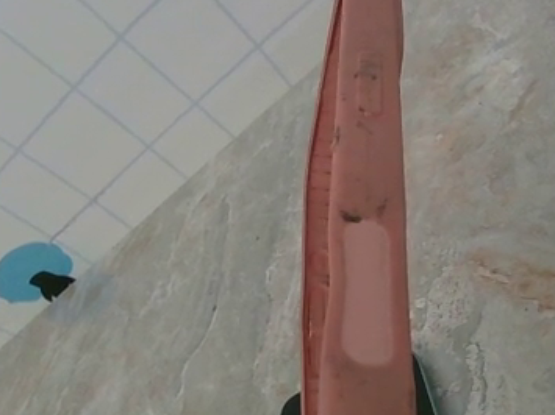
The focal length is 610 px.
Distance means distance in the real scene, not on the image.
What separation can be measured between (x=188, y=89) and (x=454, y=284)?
0.330 meters

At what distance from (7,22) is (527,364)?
444 mm

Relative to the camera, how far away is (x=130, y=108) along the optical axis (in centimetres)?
53.9

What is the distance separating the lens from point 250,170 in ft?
1.589

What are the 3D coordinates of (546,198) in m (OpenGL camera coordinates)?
(0.121, 0.004, -0.264)

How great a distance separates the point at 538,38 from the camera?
329 millimetres

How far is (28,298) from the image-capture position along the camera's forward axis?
25.54 inches

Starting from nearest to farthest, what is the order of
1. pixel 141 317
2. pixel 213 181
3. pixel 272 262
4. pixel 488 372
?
pixel 488 372
pixel 272 262
pixel 141 317
pixel 213 181

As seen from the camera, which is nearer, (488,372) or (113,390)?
(488,372)

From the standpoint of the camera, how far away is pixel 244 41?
515mm

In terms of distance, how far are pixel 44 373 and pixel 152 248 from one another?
5.75 inches

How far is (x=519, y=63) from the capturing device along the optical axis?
12.99 inches

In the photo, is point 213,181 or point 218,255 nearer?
point 218,255

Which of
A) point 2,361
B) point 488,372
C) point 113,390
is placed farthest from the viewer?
point 2,361

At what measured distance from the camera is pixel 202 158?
574 mm

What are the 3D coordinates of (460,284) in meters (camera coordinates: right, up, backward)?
(0.084, -0.035, -0.272)

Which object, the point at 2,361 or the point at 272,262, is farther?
the point at 2,361

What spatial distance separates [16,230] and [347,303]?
0.583 meters

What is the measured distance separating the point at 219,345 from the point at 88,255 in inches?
11.28

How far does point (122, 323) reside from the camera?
49.2 cm

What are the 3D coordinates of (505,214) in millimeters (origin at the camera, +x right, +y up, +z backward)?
(107, -3, -276)

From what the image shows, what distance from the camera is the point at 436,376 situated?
0.830 feet
